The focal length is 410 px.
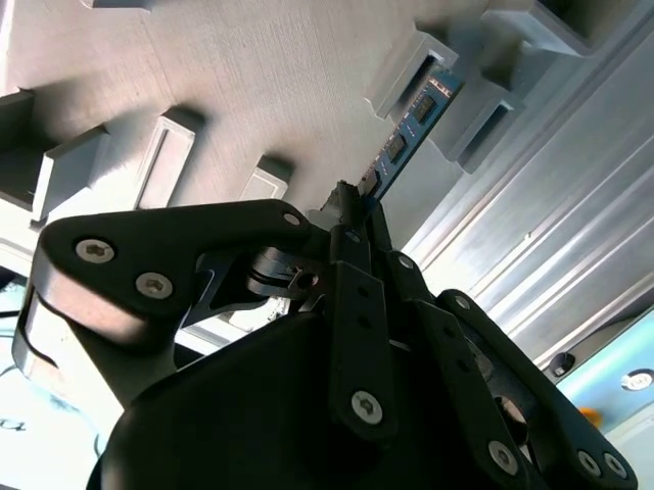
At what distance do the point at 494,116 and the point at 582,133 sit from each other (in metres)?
0.06

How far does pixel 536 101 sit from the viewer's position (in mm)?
185

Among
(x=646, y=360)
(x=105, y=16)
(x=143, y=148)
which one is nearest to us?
(x=105, y=16)

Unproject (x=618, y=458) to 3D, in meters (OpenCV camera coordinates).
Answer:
(0.064, 0.048, 0.088)

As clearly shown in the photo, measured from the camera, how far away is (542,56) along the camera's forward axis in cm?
17.2

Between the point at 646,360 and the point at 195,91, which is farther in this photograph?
the point at 646,360

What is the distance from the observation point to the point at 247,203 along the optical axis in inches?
4.55

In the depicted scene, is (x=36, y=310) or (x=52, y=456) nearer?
(x=36, y=310)

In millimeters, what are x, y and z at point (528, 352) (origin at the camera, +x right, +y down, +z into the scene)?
(136, 74, 269)

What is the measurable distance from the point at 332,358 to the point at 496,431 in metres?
0.03

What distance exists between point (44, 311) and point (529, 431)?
108mm

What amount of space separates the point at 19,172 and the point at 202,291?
0.14 m

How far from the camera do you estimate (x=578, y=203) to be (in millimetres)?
213

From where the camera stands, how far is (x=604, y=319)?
0.25 meters

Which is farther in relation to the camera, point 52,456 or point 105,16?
point 52,456

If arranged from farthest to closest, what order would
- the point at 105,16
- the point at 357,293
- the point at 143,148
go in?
the point at 143,148, the point at 105,16, the point at 357,293

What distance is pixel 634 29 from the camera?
17.0 centimetres

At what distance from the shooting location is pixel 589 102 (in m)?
0.18

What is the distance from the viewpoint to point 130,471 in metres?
0.05

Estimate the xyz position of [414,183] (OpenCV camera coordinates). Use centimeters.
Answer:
(4.4, -2.9, 20.2)

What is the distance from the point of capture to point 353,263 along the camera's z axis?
0.11 metres

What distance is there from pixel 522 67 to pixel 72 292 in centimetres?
18.7

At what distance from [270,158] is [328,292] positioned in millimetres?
116
